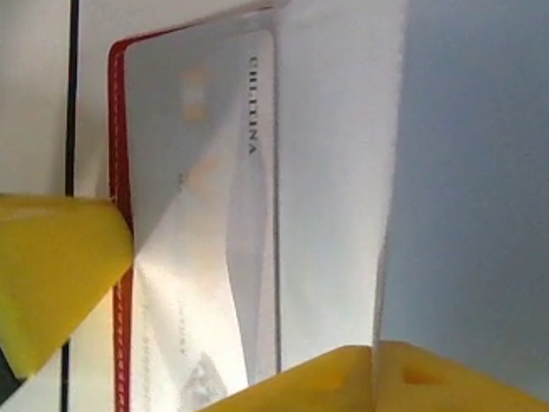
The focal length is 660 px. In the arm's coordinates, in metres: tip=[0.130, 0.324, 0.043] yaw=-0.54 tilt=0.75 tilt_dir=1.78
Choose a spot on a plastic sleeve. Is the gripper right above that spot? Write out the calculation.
Plastic sleeve: at (340, 166)
Where the gripper would land: (451, 342)
Error right in the image ~ -0.023 m
Error up in the image ~ 0.031 m
Image right, in the arm's axes = (cos(yaw), sin(yaw)) = (cos(-0.54), sin(-0.54)) = (0.858, -0.514)
Image up, in the arm's axes = (-sin(yaw), cos(yaw)) = (0.514, 0.858)
Move = error right * image right + error up * image up = -0.023 * (0.858, -0.514) + 0.031 * (0.514, 0.858) = (-0.004, 0.038) m
New position = tip + move = (0.130, 0.324) + (-0.004, 0.038) = (0.126, 0.362) m
Distance to move = sqrt((-0.004)**2 + 0.038**2) = 0.038 m
Lined up (within 0.02 m)? 0.038 >= 0.02, so no
